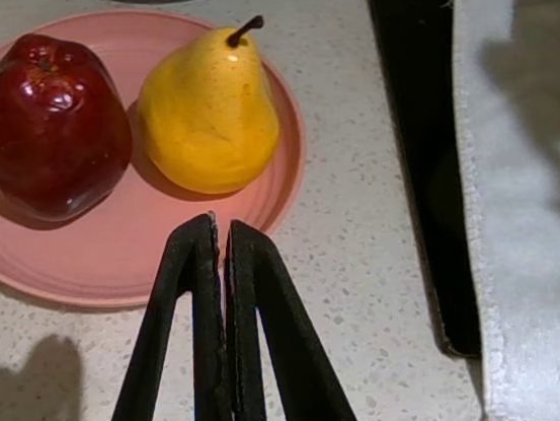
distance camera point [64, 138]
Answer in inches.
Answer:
approx. 10.8 inches
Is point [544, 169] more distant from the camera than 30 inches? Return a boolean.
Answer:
false
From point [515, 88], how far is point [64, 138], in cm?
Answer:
approx. 25.1 centimeters
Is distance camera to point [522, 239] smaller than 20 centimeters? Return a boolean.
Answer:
false
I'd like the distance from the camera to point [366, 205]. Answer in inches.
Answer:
approx. 13.9 inches
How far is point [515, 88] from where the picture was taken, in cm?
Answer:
approx. 39.8 centimeters
